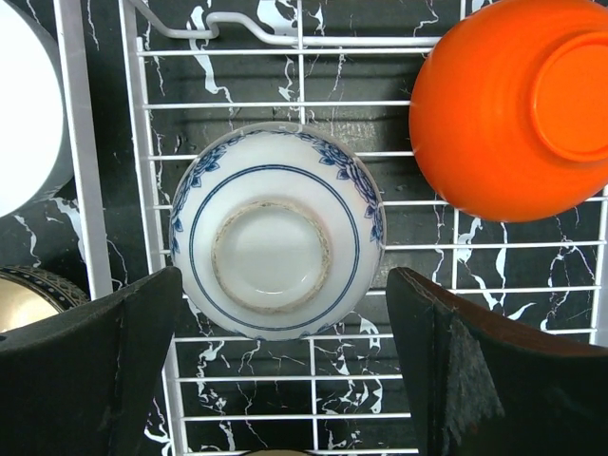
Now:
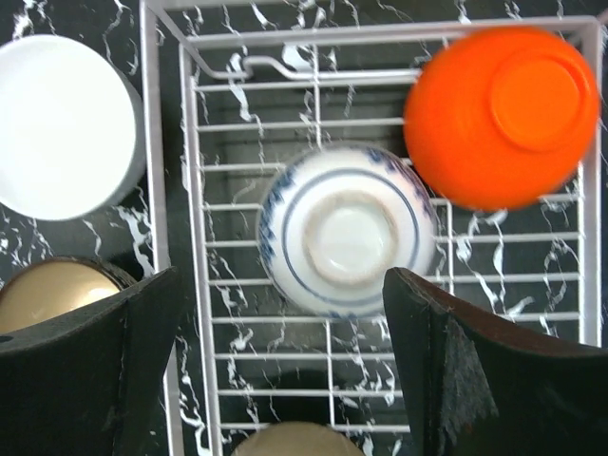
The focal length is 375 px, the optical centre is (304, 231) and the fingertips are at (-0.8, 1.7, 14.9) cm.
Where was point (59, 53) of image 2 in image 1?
out of view
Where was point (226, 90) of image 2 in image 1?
[187, 55]
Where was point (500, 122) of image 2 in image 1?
[539, 121]
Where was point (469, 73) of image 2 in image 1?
[503, 51]
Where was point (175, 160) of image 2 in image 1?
[124, 140]
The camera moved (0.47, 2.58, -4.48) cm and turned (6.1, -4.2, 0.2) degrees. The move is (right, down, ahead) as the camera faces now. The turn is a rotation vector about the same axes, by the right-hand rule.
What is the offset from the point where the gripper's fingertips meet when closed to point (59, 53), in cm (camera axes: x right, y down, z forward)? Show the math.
Same point in image 1: out of view, so can't triangulate
Depth ≈ 23.3 cm
Right of the camera ≈ -15.5 cm
Down from the camera ≈ -11.2 cm
From the fingertips = (right, down, depth) - fingertips = (-15.5, -11.2, 23.3) - (-0.8, 1.7, 14.9) = (-14.7, -12.9, 8.4) cm
Would closing now pinch that exact spot? no
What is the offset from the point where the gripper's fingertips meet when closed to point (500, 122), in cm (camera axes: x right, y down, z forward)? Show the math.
Same point in image 1: (539, 121)
Lens distortion: small
Corrected for the turn = (539, 121) rotated by (-6.1, 4.2, -0.2) degrees = (572, 158)
Parallax in x = 572 - 500 = 72 px
Pixels from centre = 572 - 304 = 268 px
Depth = (focal length · move right - pixels from centre · move ahead) / parallax = (375 · 0.47 - 268 · (-4.48)) / 72 = (176.25 - (-1200.64)) / 72 = 1376.89 / 72 = 19.1 cm
Right of the camera = (x - centre x) · depth / focal length = (500 - 304) · 19.1 / 375 = 10.0 cm
Down from the camera = (y - centre y) · depth / focal length = (122 - 231) · 19.1 / 375 = -5.6 cm
From the fingertips = (right, down, depth) - fingertips = (10.0, -5.6, 19.1) - (-0.8, 1.7, 14.9) = (10.8, -7.3, 4.2) cm
Would closing now pinch that exact spot? no
